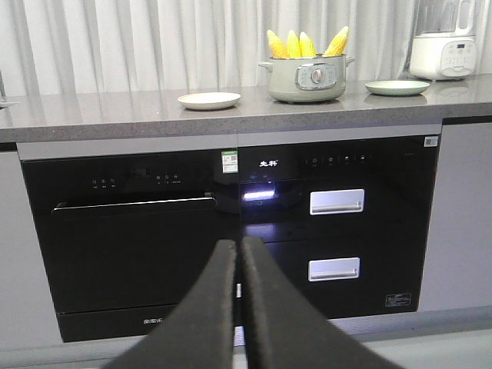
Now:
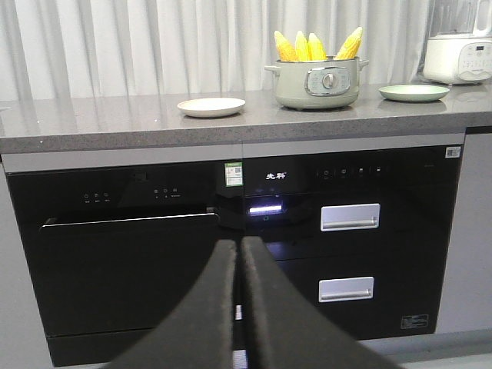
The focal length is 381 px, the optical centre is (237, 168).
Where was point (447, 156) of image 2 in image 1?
[425, 145]
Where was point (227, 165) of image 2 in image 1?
[223, 153]
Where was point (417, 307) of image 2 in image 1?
[400, 287]
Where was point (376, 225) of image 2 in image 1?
[361, 209]
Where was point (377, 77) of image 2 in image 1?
[365, 73]
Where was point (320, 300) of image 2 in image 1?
[310, 279]
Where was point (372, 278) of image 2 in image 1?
[358, 259]
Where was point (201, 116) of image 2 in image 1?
[199, 108]
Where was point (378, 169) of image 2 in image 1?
[362, 157]
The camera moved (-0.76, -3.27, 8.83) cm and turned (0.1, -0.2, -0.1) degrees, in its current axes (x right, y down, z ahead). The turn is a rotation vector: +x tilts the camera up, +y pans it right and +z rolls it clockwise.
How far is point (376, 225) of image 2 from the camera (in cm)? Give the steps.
Match in image 1: (361, 209)
Lens distortion: small
With the camera's turn undone = (361, 209) rotated by (-0.1, 0.2, 0.1) degrees = (362, 210)
Shift in y = 210 - 225 = -15 px
Pixels from centre = 210 - 168 = 42 px
Depth = (focal length · move down - pixels from centre · move ahead) / shift = (381 · (-3.27) - 42 · 8.83) / (-15) = (-1245.87 - 370.86) / (-15) = -1616.73 / (-15) = 107.8 cm
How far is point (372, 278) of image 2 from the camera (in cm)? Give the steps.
Match in image 1: (358, 259)
Lens distortion: small
With the camera's turn undone = (358, 259) rotated by (-0.1, 0.2, 0.1) degrees = (359, 260)
Shift in y = 260 - 278 = -18 px
Pixels from centre = 260 - 168 = 92 px
Depth = (focal length · move down - pixels from centre · move ahead) / shift = (381 · (-3.27) - 92 · 8.83) / (-18) = (-1245.87 - 812.36) / (-18) = -2058.23 / (-18) = 114.3 cm
